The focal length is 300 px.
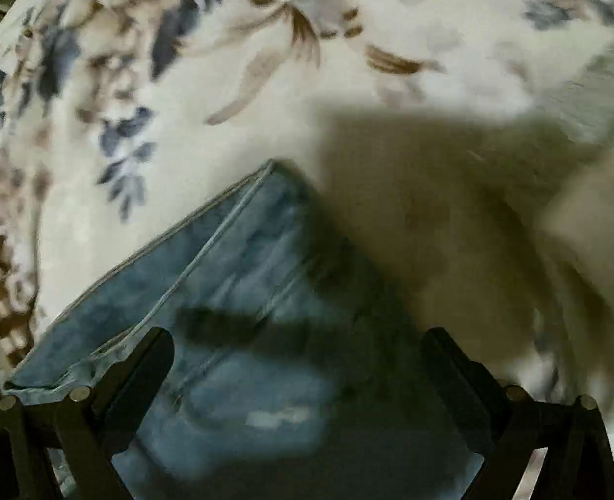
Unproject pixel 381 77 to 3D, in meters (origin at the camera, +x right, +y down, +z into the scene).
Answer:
(0.053, -0.121, 0.184)

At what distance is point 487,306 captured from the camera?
7.62 inches

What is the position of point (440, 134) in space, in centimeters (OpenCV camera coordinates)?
(9.3, -7.9, 18.3)

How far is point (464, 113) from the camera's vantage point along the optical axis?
0.178 meters

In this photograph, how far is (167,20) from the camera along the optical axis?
0.200m

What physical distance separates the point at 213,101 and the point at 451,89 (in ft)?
0.588

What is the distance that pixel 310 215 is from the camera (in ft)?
0.668

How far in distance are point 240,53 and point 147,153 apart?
4.46 inches

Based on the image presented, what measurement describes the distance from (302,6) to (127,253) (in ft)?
0.845

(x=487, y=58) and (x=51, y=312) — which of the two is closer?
(x=487, y=58)

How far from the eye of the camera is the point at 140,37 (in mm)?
207

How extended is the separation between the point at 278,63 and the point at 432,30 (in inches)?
4.84

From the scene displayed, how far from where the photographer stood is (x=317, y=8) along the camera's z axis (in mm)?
181

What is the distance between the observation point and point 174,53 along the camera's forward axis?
0.204m

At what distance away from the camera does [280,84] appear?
0.196 metres

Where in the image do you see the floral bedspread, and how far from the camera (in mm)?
(293, 55), 191 mm
